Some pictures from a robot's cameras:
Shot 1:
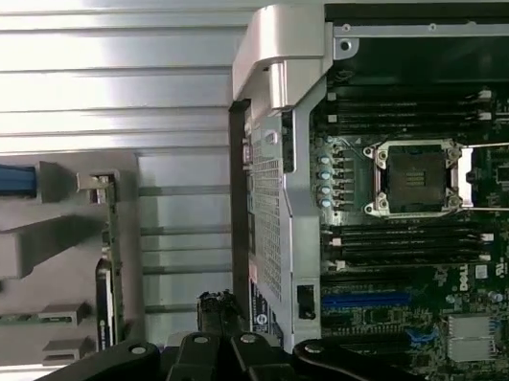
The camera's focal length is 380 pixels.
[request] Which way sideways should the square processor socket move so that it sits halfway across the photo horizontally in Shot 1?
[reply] left
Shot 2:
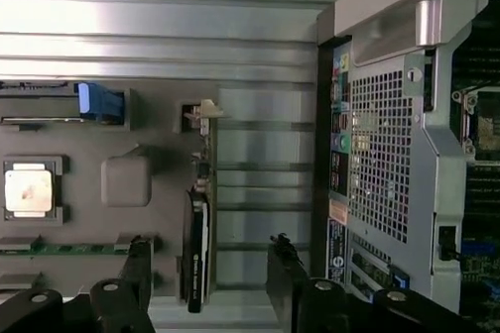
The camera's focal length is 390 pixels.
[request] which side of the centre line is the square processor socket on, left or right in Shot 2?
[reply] left
